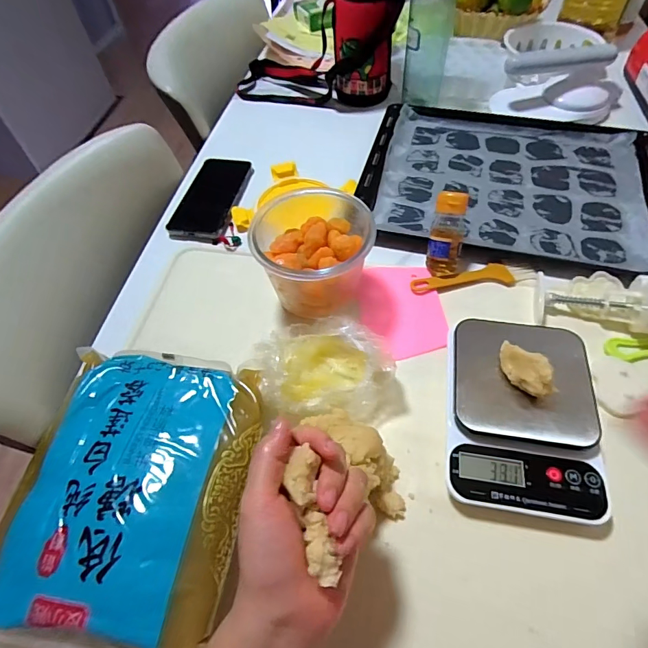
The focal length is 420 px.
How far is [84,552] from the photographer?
0.999ft

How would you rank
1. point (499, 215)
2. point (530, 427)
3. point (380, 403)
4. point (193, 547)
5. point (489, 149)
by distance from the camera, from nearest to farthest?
point (193, 547), point (530, 427), point (380, 403), point (499, 215), point (489, 149)

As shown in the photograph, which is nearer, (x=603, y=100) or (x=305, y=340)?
(x=305, y=340)

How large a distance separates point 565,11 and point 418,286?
0.685 metres

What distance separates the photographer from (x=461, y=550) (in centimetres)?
34.6

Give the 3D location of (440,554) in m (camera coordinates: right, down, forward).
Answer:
(0.096, 0.190, 0.345)

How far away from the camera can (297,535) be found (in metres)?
0.243

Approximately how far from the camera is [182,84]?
26.73 inches

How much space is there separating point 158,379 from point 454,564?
0.304 meters

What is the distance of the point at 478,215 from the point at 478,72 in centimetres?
33.6

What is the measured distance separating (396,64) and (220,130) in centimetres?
33.1

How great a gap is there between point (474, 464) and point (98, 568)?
0.994 ft

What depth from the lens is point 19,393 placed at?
42.6 cm

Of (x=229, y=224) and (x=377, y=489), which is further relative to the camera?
(x=229, y=224)

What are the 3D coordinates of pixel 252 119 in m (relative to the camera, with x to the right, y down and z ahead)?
(-0.123, -0.356, 0.727)

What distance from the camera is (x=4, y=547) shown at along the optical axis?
32.8 centimetres

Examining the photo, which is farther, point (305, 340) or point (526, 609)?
point (305, 340)

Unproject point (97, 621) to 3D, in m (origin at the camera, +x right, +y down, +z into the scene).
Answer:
(-0.155, 0.204, 0.286)

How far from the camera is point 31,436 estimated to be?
41.9 cm

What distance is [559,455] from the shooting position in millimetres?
359

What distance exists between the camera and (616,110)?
0.694m

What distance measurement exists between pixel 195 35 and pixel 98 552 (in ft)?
2.721

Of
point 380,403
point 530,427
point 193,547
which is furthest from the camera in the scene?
point 380,403
